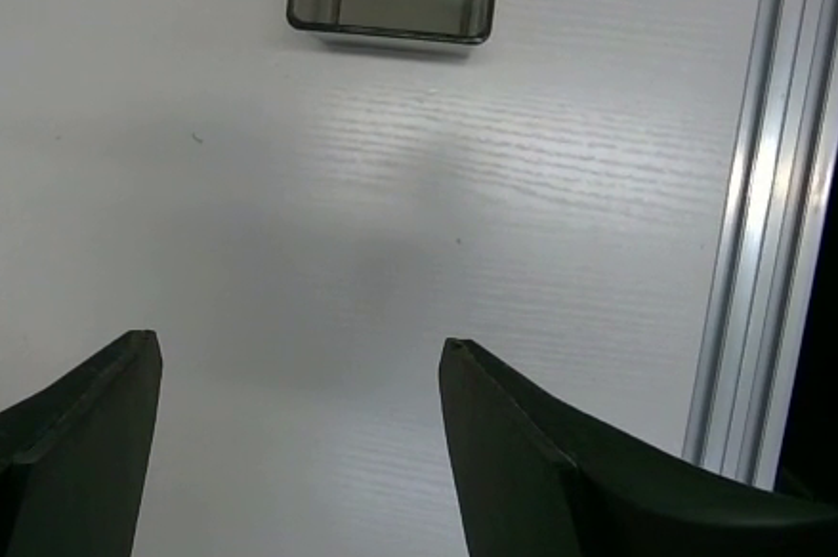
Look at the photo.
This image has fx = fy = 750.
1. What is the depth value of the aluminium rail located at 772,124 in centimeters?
33.4 cm
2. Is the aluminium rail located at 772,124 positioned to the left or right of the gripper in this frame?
right
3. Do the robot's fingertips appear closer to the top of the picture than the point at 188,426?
yes
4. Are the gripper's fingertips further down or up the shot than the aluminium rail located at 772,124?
down
